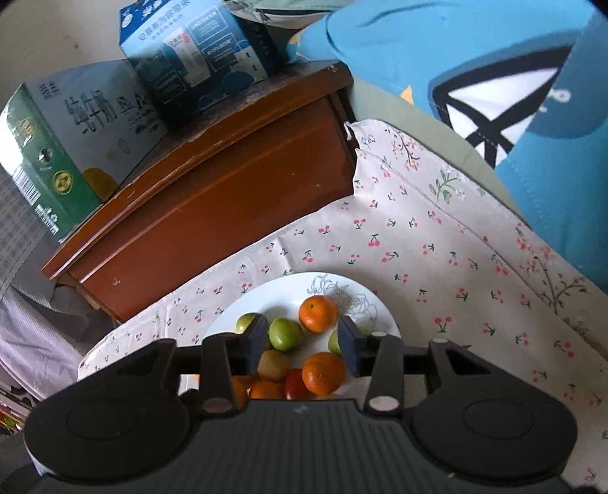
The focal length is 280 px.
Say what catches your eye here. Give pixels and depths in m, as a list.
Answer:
- plate (288,288): 0.286 m
- green fruit (285,334): 0.231 m

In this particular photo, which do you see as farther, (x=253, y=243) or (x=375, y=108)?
(x=253, y=243)

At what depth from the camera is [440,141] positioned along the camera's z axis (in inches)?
6.87

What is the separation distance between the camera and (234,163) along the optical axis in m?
0.303

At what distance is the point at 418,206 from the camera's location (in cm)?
24.8

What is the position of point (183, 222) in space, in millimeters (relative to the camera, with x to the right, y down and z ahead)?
(-145, -41, 329)

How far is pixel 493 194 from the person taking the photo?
144mm

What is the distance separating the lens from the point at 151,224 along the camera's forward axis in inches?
12.44

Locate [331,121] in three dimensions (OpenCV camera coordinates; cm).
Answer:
(3.6, -15.7, 30.3)

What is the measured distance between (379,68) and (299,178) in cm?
17.2

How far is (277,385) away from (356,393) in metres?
0.062

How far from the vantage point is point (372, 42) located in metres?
0.174

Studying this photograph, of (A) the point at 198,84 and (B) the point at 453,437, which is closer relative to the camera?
(B) the point at 453,437

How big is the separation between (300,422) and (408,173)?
0.238 metres

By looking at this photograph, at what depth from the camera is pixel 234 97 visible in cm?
38.5

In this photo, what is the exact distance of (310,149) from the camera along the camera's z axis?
31.7cm

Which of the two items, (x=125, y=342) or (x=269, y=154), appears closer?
(x=269, y=154)

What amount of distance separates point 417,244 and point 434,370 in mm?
214
